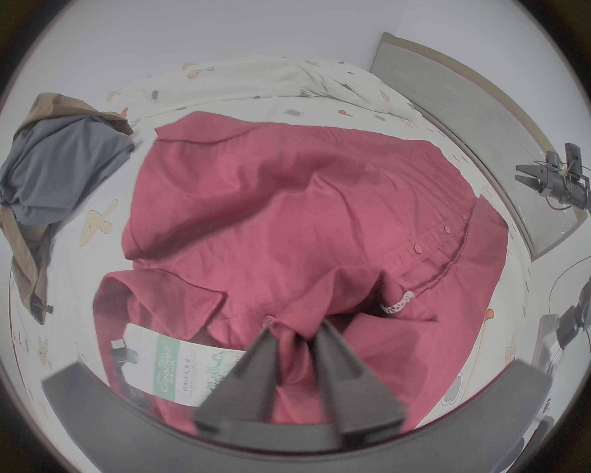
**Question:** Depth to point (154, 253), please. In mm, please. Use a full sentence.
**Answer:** Along the camera's viewing axis, point (154, 253) is 115 mm out.

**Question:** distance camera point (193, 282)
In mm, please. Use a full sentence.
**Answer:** The depth of point (193, 282) is 123 mm.

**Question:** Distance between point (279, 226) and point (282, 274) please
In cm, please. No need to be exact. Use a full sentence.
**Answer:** The 3D distance between point (279, 226) and point (282, 274) comes to 5 cm.

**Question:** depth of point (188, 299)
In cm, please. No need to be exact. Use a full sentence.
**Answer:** From the viewpoint of this photo, point (188, 299) is 11 cm away.

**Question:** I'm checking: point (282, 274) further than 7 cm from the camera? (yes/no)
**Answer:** yes

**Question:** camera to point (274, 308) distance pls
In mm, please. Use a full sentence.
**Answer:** Looking through the camera, point (274, 308) is about 121 mm away.

